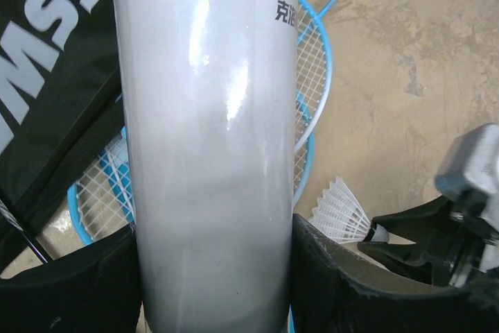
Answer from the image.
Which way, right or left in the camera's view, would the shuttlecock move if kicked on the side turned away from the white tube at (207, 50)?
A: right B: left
B: left
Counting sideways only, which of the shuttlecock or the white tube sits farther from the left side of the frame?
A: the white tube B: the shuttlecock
B: the shuttlecock
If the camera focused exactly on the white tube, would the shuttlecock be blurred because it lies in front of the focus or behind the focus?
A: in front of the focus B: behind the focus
B: behind the focus
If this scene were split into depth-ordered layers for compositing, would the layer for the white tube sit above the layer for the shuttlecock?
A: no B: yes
B: yes
